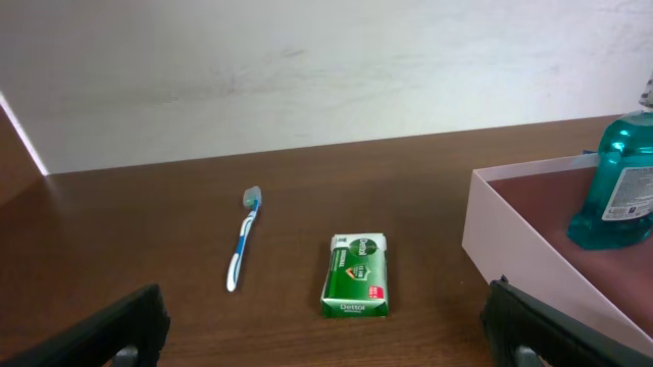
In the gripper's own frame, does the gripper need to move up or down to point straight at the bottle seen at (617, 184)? down
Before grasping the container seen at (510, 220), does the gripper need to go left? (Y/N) N
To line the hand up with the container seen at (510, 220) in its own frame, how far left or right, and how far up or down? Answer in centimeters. right by 14.2 centimeters; down by 6.5 centimeters
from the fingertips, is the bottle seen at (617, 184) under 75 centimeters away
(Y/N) Y
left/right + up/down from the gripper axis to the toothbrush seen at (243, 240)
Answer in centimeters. left by 9.8 centimeters; down by 15.7 centimeters
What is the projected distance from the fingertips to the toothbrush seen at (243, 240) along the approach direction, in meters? 0.249 meters
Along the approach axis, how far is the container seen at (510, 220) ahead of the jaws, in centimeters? 14.7 centimeters
